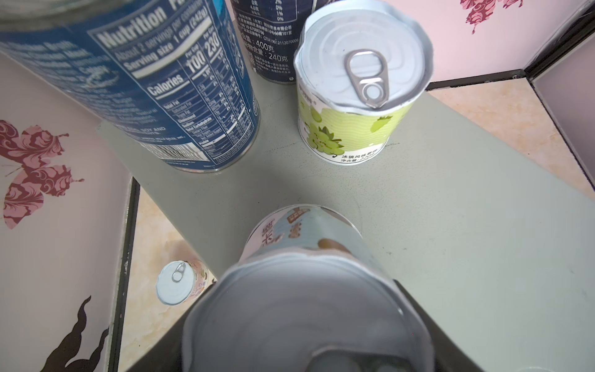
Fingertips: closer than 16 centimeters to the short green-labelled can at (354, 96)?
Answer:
Yes.
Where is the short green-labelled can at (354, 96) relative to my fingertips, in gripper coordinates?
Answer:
2.9 centimeters right; 7.4 centimeters up; 5.1 centimeters forward.
